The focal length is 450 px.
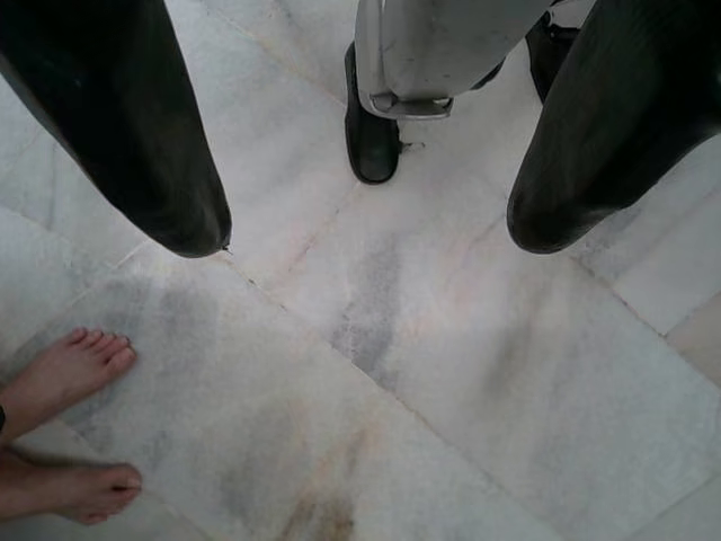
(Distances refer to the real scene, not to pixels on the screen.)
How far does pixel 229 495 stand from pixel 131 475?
0.135 metres

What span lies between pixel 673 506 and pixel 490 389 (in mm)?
322

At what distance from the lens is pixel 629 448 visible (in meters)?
0.633

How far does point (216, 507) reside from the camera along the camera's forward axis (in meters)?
0.609

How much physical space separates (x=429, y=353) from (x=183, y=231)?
562 mm

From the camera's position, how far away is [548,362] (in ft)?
2.056

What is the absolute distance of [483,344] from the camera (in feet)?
2.043

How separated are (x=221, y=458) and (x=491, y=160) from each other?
54.9 centimetres

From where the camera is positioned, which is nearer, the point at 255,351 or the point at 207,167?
the point at 207,167

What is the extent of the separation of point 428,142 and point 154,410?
0.517 m

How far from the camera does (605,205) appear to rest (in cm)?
7.6

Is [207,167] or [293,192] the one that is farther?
[293,192]

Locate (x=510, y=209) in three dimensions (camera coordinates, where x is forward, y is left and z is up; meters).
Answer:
(0.101, -0.034, 0.015)

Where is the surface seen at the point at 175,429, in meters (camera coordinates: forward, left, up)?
(0.604, 0.248, -0.210)

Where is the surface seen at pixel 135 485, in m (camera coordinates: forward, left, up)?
(0.603, 0.301, -0.285)

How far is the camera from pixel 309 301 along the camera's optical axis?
0.608 metres

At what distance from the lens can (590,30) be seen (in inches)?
2.74

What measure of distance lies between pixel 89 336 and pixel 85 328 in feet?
0.047

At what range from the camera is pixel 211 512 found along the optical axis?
1.997ft

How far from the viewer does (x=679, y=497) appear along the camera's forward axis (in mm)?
638
